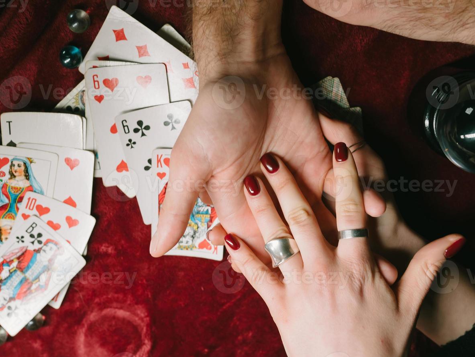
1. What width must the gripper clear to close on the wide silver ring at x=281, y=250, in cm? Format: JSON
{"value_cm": 1.9}
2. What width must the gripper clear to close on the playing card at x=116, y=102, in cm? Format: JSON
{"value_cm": 6.2}
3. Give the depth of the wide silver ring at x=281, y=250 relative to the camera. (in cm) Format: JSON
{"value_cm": 30.0}
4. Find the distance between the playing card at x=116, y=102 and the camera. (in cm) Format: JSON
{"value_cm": 37.9}
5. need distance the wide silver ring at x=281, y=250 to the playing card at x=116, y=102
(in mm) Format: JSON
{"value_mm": 184}
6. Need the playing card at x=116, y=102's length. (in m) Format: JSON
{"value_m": 0.097}
